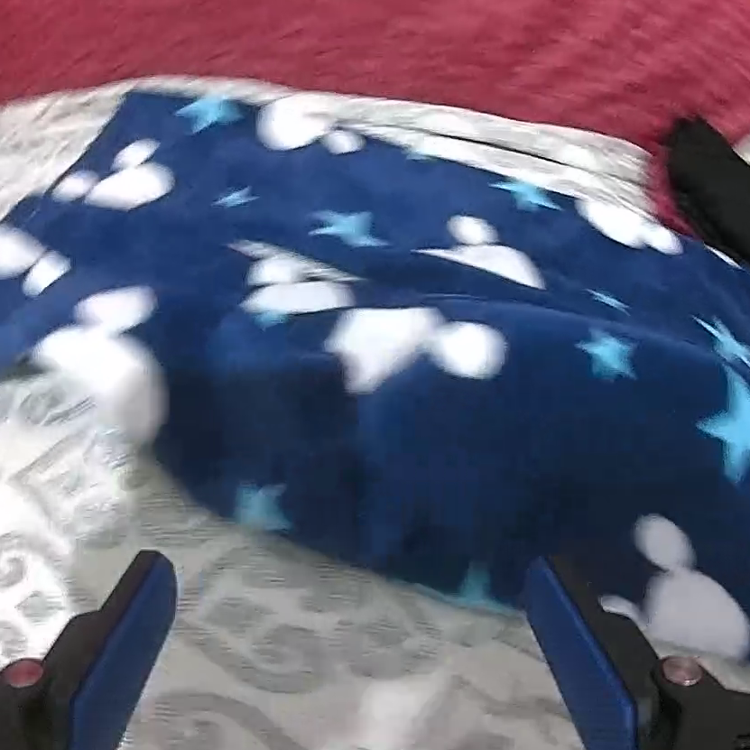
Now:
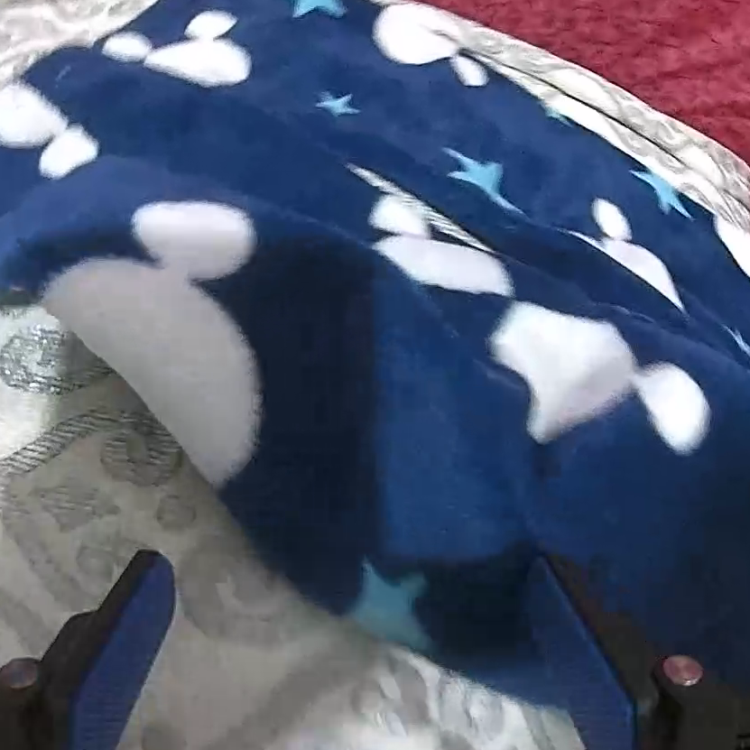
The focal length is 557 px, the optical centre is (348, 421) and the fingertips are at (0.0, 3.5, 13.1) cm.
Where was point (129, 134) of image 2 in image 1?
[84, 253]
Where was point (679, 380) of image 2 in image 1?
[472, 329]
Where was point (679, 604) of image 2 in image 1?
[510, 494]
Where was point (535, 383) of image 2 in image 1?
[355, 358]
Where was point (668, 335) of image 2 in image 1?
[489, 304]
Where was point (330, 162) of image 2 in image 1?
[221, 245]
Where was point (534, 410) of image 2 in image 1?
[349, 375]
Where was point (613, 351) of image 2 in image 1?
[423, 323]
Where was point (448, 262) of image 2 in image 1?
[304, 295]
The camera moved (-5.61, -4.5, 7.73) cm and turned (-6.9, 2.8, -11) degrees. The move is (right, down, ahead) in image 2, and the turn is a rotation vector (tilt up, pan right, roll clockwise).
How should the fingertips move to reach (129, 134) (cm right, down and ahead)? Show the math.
Match in image 1: (84, 253)
Lens distortion: too large to triangulate
Depth by eye ≈ 20.1 cm
Right of the camera ≈ -9.3 cm
Down from the camera ≈ -12.2 cm
Offset = (right, down, depth) − fingertips = (-9.3, -12.2, 20.1) − (0.0, 3.5, 13.1) = (-9.3, -15.7, 7.0) cm
Between the fingers? no
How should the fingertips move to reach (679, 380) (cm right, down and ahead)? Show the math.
Match in image 1: (472, 329)
Lens distortion: too large to triangulate
Depth by eye ≈ 15.9 cm
Right of the camera ≈ 10.9 cm
Down from the camera ≈ -1.3 cm
Offset = (right, down, depth) − fingertips = (10.9, -1.3, 15.9) − (0.0, 3.5, 13.1) = (10.9, -4.8, 2.8) cm
Between the fingers? no
